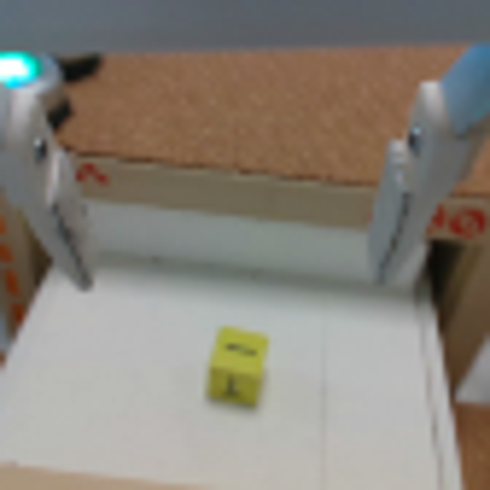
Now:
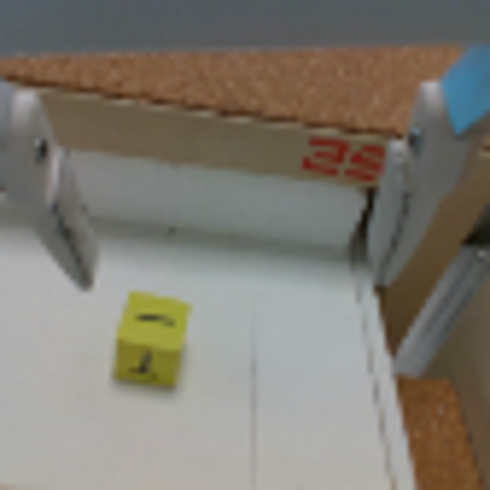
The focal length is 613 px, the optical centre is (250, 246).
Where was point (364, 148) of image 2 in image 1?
hidden
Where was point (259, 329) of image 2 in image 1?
[329, 360]
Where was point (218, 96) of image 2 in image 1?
[295, 166]
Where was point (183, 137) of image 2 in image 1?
[265, 198]
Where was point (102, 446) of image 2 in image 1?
[197, 451]
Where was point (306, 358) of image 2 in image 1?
[369, 386]
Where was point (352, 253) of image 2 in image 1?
[416, 294]
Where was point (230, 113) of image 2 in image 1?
[303, 179]
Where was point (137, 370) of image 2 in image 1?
[226, 391]
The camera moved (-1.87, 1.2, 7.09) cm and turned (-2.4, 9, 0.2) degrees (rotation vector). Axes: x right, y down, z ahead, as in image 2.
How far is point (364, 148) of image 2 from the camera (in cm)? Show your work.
In image 1: hidden, so can't triangulate
Depth ≈ 36.1 cm
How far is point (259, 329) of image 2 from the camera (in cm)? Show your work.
In image 1: (329, 360)
Lens distortion: small
Corrected for the turn = (329, 360) rotated by (2.4, -9, -0.2) degrees = (232, 333)
Parallax in x = 232 − 259 = -27 px
Pixels from centre = 232 − 250 = -18 px
Depth = (focal length × move right − pixels from centre × move ahead) ÷ parallax = (613 × (-1.87) − (-18) × 7.09) ÷ (-27) = (-1146.31 − (-127.62)) ÷ (-27) = -1018.69 ÷ (-27) = 37.7 cm
